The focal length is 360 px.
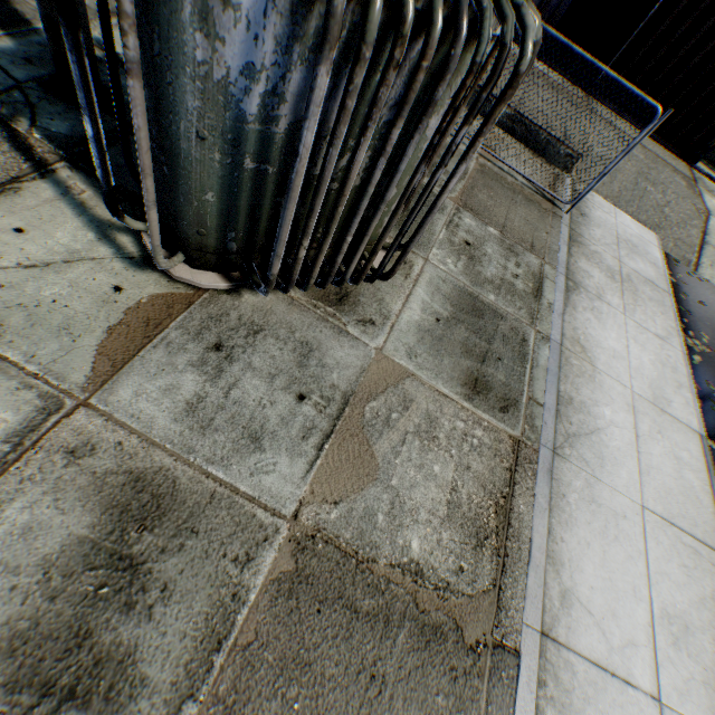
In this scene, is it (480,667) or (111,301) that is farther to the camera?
(111,301)

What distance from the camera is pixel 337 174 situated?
3.17 metres

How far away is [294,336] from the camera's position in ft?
12.4

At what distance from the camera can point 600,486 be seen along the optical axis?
4.31m

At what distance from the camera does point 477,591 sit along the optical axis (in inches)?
125

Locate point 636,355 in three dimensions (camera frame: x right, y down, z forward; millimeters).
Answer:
(4739, -28, 6078)

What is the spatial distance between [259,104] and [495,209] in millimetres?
5675

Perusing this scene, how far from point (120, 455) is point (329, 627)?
2027mm

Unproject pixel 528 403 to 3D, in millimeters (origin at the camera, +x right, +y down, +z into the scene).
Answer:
(2194, 593, 4574)

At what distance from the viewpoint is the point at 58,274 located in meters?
3.21

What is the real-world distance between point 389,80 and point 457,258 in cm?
382

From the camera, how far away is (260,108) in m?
2.42

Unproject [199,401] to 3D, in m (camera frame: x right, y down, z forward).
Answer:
(-1.38, 0.38, 3.11)

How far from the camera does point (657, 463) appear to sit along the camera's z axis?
4906 mm

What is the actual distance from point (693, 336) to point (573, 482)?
614cm

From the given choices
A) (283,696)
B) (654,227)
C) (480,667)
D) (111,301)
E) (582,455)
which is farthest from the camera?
(654,227)

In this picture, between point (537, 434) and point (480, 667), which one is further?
point (537, 434)

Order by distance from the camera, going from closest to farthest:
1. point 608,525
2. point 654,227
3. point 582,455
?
point 608,525, point 582,455, point 654,227

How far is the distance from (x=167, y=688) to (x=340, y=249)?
333 centimetres

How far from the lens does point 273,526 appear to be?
9.32 ft

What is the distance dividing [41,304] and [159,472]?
179cm

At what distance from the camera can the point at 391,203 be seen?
3.79 m

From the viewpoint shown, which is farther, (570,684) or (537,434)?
(537,434)
